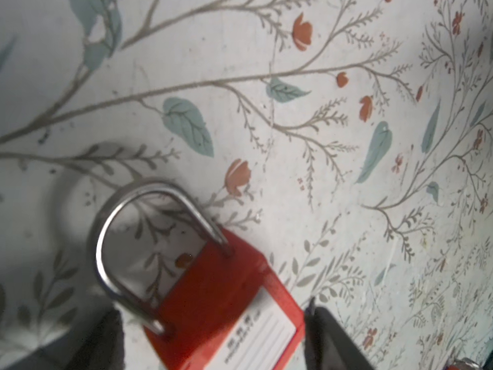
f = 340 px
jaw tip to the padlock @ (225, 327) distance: 0.2 in
